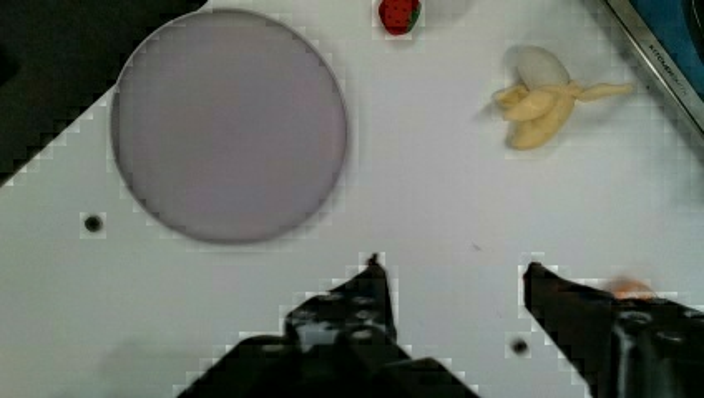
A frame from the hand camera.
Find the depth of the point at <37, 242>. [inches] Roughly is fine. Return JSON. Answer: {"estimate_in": 21}
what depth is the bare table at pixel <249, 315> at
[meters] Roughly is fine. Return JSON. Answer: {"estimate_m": 0.51}
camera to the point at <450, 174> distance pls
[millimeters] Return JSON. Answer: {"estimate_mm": 519}
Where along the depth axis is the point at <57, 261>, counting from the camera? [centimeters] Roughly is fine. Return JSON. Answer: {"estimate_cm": 52}
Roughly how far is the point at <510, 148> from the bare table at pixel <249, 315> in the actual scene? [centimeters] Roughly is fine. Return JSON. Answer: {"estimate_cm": 31}
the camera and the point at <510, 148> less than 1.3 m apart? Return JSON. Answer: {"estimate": true}
